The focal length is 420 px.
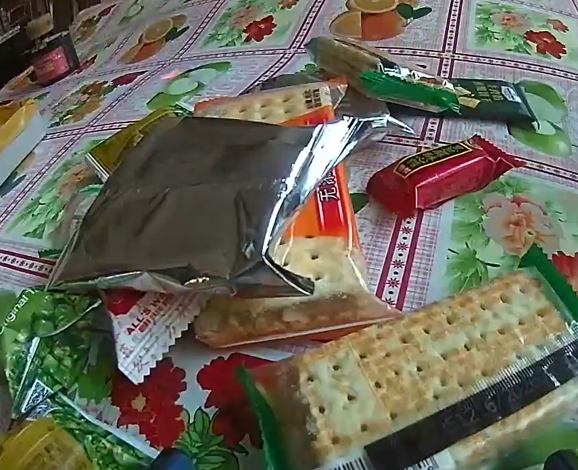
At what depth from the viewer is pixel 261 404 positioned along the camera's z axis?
10.1cm

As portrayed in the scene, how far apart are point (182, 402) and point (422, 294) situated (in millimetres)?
86

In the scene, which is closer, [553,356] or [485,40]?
[553,356]

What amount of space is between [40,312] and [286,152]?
0.117 metres

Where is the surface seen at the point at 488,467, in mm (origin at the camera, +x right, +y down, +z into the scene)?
(52, 60, 88)

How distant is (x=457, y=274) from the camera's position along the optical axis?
0.452 ft

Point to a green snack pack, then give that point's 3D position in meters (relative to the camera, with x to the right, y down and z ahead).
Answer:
(47, 349), at (-0.097, 0.037, 0.140)

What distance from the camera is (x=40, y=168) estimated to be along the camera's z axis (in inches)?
10.12

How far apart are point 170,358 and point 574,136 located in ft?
0.766

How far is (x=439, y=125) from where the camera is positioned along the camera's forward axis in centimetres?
20.2

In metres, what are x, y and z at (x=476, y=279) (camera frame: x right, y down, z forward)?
(0.065, 0.014, 0.135)

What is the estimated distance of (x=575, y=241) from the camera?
143 millimetres

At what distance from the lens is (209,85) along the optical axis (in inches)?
11.21

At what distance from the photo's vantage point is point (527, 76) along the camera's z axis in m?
0.233

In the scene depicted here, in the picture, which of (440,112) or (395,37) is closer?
(440,112)

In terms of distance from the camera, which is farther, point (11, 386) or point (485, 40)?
point (485, 40)

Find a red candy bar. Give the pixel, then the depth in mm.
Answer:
[443,173], 156 mm

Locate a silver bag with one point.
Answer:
(189,200)

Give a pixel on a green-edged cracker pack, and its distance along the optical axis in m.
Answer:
(432, 376), 0.094 m

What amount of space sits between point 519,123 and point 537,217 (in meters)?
0.075

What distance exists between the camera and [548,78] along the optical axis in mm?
230
